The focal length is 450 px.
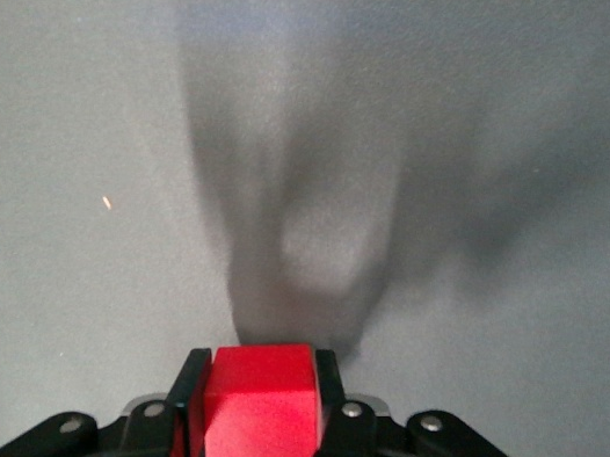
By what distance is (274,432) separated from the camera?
5.16 inches

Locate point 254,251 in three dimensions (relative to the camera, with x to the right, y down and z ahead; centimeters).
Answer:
(-1.8, 0.8, 15.6)

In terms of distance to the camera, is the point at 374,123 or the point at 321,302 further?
the point at 321,302

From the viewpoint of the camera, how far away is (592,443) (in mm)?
173

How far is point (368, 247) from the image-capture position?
5.85 inches

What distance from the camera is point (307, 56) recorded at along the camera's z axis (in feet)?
0.41

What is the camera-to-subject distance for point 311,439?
5.22 inches

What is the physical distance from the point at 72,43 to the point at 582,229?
16.2 cm

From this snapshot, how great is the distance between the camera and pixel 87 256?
0.553 ft

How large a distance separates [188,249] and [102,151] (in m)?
0.04

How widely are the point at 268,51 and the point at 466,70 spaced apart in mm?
54

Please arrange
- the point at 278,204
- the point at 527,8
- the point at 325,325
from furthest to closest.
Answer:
the point at 325,325, the point at 278,204, the point at 527,8

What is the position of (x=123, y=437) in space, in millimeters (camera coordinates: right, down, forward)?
(-42, 49, 102)

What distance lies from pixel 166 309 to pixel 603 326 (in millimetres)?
153

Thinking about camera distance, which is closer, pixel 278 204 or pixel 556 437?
pixel 278 204

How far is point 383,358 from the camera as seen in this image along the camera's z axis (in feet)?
0.56

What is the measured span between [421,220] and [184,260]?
0.275 feet

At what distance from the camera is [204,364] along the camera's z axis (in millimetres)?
147

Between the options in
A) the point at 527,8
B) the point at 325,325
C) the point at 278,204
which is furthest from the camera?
the point at 325,325

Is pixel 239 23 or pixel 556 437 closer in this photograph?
pixel 239 23

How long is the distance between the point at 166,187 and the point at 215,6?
5.9 centimetres

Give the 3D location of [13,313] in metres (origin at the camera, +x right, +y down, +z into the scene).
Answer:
(-0.128, 0.037, 0.189)

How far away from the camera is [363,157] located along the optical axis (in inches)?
5.29
